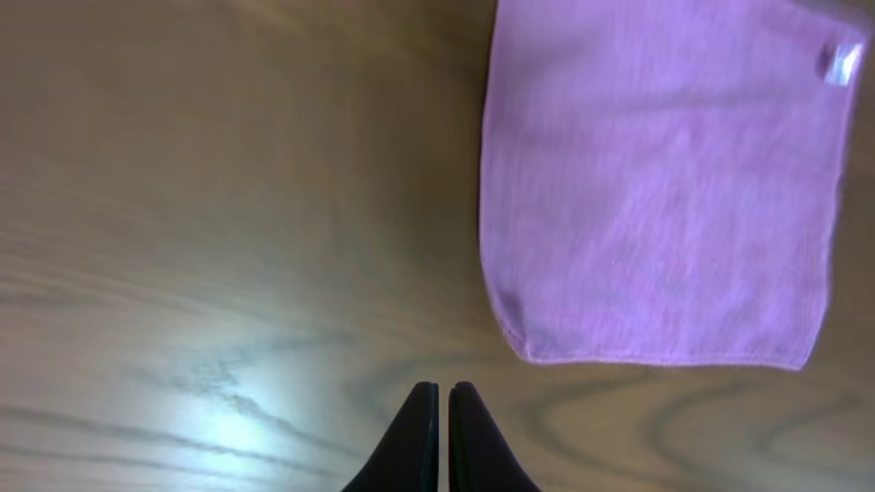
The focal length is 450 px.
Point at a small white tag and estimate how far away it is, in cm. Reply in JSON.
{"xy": [845, 60], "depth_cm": 36.5}
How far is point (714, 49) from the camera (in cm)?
33.8
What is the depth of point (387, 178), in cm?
28.3
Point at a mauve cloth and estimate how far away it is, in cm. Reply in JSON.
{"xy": [666, 118], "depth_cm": 32.8}
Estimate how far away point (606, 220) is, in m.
0.316
